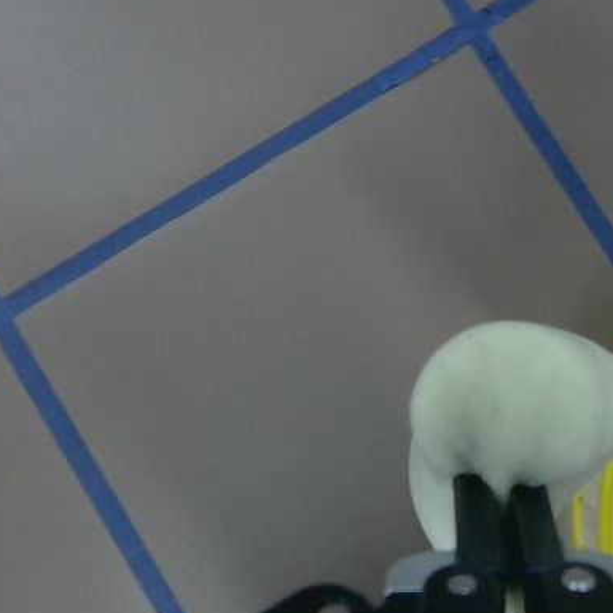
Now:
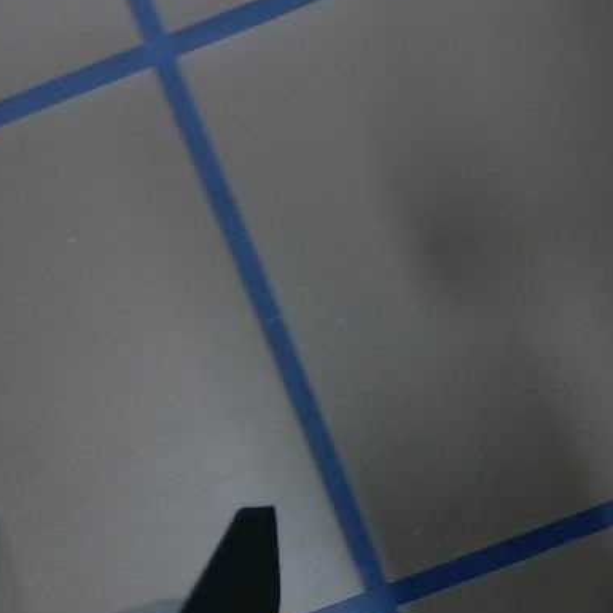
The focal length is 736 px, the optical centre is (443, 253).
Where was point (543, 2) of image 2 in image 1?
[340, 202]
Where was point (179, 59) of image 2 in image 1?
[16, 319]
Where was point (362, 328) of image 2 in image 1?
[227, 540]
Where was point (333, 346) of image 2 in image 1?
[202, 563]
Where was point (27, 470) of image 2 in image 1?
out of view
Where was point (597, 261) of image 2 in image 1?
hidden
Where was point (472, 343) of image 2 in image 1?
[335, 530]
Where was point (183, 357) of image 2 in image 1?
[57, 607]
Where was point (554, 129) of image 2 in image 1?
[373, 313]
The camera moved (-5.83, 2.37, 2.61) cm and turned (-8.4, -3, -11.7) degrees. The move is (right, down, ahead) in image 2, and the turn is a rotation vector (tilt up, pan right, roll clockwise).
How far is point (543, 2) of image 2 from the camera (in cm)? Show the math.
Match in image 1: (340, 202)
Lens distortion: small
Corrected for the turn = (340, 202) rotated by (8.4, 3, 11.7) degrees = (401, 77)
Parallax in x = 401 - 543 = -142 px
Pixels from centre = 401 - 443 = -42 px
Depth = (focal length * move right - pixels from centre * move ahead) / parallax = (736 * (-5.83) - (-42) * 2.61) / (-142) = (-4290.88 - (-109.62)) / (-142) = -4181.26 / (-142) = 29.4 cm
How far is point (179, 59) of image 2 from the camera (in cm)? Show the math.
Match in image 1: (16, 319)
Lens distortion: small
Corrected for the turn = (16, 319) rotated by (8.4, 3, 11.7) degrees = (70, 129)
Parallax in x = 70 - 179 = -109 px
Pixels from centre = 70 - 443 = -373 px
Depth = (focal length * move right - pixels from centre * move ahead) / parallax = (736 * (-5.83) - (-373) * 2.61) / (-109) = (-4290.88 - (-973.53)) / (-109) = -3317.35 / (-109) = 30.4 cm
